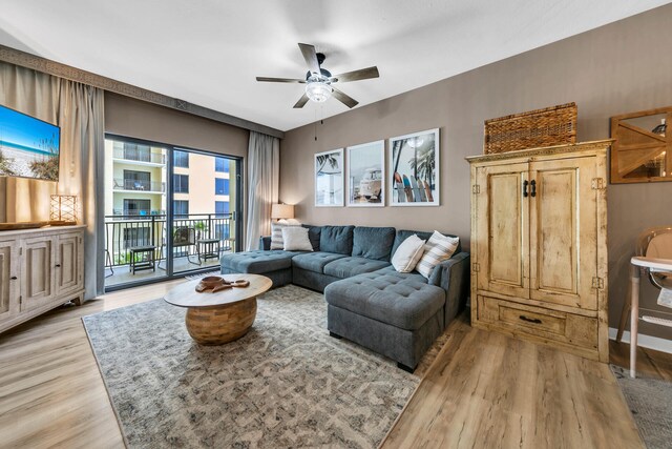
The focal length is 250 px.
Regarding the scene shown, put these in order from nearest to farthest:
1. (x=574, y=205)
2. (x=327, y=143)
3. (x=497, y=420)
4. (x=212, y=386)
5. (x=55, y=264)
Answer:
(x=497, y=420), (x=212, y=386), (x=574, y=205), (x=55, y=264), (x=327, y=143)

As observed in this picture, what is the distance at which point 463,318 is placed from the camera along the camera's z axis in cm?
265

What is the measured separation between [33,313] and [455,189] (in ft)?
14.8

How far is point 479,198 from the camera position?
2387mm

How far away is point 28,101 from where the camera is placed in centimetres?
273

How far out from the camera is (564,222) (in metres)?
2.02

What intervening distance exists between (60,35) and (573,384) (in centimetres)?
497

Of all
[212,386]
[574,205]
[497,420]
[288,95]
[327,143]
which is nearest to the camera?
[497,420]

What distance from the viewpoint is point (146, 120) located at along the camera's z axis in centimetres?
365

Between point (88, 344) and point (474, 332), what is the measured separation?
335 centimetres

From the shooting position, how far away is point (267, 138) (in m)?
5.08

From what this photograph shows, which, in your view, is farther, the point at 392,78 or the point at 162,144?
the point at 162,144

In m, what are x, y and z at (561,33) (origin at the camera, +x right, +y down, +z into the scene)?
(2.05, -1.74, 2.31)

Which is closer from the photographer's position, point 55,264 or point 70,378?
point 70,378

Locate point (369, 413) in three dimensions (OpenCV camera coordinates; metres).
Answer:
(0.18, 1.05, 1.40)

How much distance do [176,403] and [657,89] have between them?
4.13 meters

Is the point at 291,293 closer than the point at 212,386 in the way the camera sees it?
No

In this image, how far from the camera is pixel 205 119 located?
14.1 ft

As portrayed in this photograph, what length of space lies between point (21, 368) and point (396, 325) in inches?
105

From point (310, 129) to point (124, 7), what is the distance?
9.85ft

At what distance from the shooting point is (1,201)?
256cm

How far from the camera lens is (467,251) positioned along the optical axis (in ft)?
9.86

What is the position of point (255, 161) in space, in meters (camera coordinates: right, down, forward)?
(-1.54, -1.21, 4.86)
